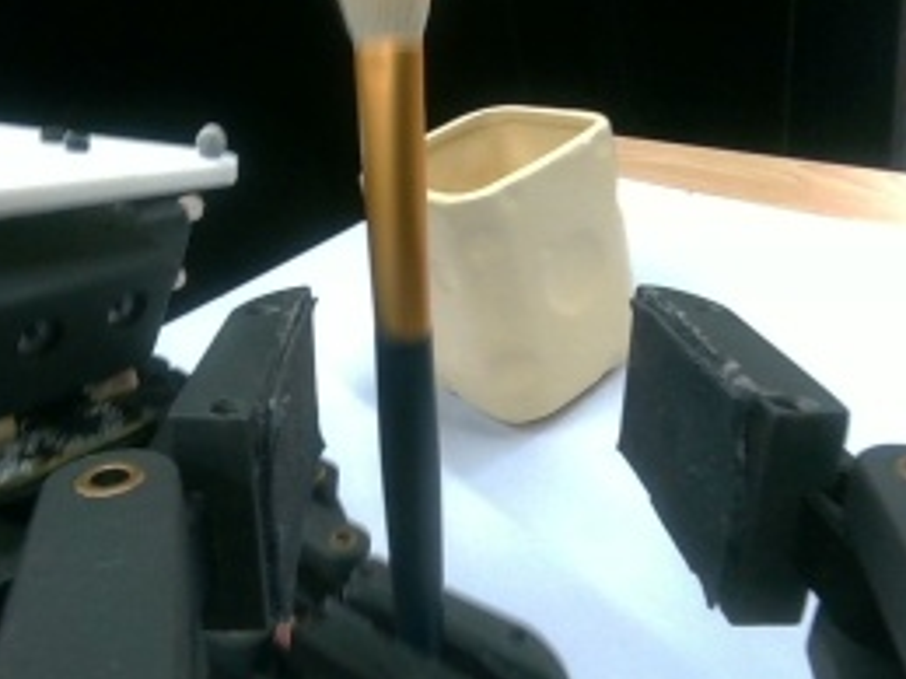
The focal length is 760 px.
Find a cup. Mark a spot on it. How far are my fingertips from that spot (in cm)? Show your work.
Where the fingertips would meet: at (478, 415), depth ~ 11.2 cm
Cup: at (529, 260), depth ~ 28.2 cm
Forward = object depth - fingertip depth = 28.2 - 11.2 = 17.0 cm
Right of the fingertips ~ 3.2 cm
Down from the fingertips ~ -4.7 cm
Total distance = sqrt(forward**2 + right**2 + down**2) = sqrt(17.0**2 + 3.2**2 + (-4.7)**2) = 17.9 cm
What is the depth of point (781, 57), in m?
1.315
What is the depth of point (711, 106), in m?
1.379
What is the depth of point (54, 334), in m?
0.146
